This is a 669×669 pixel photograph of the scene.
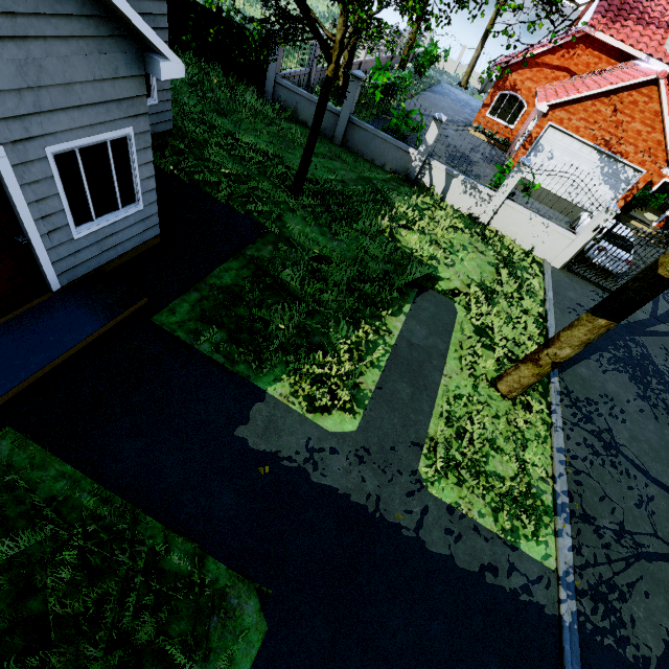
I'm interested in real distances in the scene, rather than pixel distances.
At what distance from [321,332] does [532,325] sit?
6.86 metres

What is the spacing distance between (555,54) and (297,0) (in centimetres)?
2046

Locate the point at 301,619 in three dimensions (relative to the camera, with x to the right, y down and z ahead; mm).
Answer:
(-400, 3456, 4059)

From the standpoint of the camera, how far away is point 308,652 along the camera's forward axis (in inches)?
153

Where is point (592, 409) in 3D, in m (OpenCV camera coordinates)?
(6.46, 1.87, 8.39)

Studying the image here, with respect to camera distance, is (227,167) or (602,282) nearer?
(227,167)

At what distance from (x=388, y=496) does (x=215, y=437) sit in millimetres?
2839

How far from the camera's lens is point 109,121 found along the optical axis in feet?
15.5

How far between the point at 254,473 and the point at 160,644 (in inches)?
77.0

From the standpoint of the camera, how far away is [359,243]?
9.17 m

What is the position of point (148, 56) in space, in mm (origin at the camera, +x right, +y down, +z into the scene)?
(-2578, -3857, 4648)

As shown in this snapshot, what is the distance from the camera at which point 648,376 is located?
1012 centimetres

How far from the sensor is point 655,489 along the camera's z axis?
735 centimetres

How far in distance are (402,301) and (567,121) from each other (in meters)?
15.2

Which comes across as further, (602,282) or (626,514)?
(602,282)

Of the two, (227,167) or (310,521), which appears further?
(227,167)

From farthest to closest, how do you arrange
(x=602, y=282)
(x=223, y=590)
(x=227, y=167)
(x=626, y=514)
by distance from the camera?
(x=602, y=282) → (x=227, y=167) → (x=626, y=514) → (x=223, y=590)

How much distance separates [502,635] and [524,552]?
4.29ft

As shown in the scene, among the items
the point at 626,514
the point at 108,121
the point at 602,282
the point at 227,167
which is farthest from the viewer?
the point at 602,282

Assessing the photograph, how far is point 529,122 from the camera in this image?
63.0 feet

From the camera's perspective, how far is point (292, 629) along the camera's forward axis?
3.97 metres

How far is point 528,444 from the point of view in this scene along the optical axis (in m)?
7.01

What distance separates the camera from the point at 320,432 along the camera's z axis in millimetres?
5605
